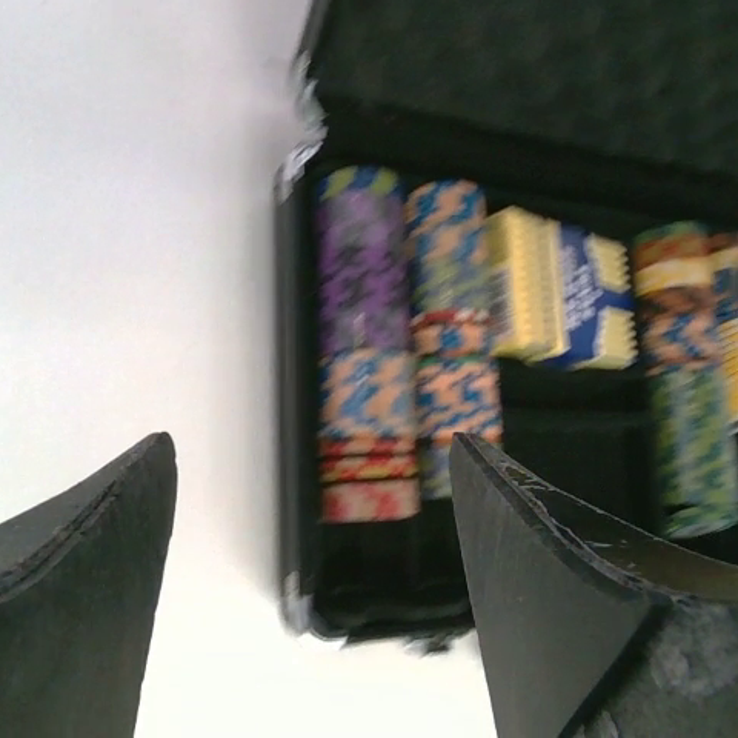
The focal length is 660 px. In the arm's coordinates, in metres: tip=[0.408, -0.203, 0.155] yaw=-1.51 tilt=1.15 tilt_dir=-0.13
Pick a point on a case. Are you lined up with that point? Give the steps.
Case: at (631, 116)
Spot straight below the gripper: (187, 487)
Error right in the picture ≈ 0.201 m
Error up in the picture ≈ 0.182 m
Picture right, in the arm's axes = (cos(yaw), sin(yaw)) = (cos(-1.51), sin(-1.51)) = (0.061, -0.998)
Picture up, in the arm's axes = (-sin(yaw), cos(yaw)) = (0.998, 0.061)
Move = error right · picture right + error up · picture up = 0.201 · (0.061, -0.998) + 0.182 · (0.998, 0.061) = (0.194, -0.189) m
Goal = tip + move = (0.408, -0.203) + (0.194, -0.189) = (0.602, -0.392) m
Distance to move = √(0.194² + (-0.189)²) = 0.271 m
Lined up (within 0.02 m)? 0.271 ≥ 0.02, so no
